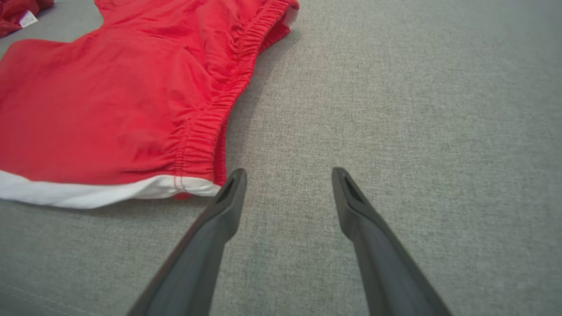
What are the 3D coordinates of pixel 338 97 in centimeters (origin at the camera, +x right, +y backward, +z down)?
(4.3, -15.9, -4.4)

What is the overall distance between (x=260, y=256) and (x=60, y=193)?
0.435ft

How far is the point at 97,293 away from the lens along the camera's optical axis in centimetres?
11.3

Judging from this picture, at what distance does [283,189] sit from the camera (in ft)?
0.421

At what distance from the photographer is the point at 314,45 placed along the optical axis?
7.59 inches

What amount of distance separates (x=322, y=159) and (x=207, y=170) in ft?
0.226

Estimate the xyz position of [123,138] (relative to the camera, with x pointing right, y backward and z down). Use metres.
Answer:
(-0.103, -0.139, -0.012)

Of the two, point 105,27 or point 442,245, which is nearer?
point 442,245

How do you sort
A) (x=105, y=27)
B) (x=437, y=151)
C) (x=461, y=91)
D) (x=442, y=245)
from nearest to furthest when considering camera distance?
(x=442, y=245), (x=437, y=151), (x=461, y=91), (x=105, y=27)

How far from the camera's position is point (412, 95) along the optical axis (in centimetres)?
15.6

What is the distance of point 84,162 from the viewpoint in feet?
0.443

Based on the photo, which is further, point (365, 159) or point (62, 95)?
point (62, 95)

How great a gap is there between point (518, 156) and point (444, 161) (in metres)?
0.048

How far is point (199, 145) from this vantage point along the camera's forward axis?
12.3 centimetres

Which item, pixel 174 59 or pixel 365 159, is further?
pixel 174 59

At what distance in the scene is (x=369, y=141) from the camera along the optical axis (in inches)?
5.49

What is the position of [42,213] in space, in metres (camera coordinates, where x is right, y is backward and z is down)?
(-0.162, -0.138, 0.039)

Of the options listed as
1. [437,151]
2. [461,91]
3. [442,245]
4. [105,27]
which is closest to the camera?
[442,245]

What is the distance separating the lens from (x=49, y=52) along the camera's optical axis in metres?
0.203

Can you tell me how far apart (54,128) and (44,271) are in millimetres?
102

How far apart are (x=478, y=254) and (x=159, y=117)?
0.199 m

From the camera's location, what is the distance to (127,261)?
4.72 inches

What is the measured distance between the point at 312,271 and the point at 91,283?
0.404ft
